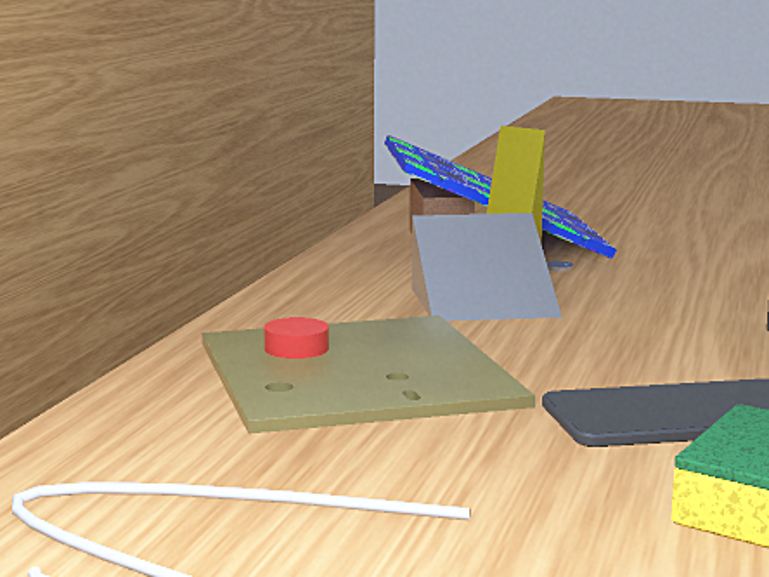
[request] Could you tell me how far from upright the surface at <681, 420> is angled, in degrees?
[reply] Approximately 89°
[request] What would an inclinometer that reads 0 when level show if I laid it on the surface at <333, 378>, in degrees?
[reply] Approximately 0°
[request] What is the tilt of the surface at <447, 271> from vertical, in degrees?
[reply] Approximately 57°
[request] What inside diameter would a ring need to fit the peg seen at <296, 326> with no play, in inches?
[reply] Approximately 2 inches
